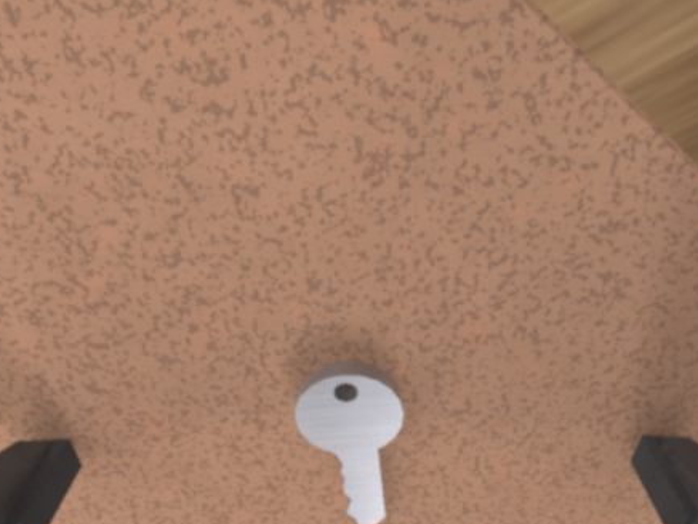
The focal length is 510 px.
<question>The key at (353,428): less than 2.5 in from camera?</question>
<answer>Nope</answer>
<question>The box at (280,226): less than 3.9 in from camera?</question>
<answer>Yep</answer>
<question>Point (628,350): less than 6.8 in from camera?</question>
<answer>Yep</answer>
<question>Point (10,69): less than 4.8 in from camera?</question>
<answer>Yep</answer>
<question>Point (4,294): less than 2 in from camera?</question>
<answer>Nope</answer>
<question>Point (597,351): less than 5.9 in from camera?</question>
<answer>Yep</answer>
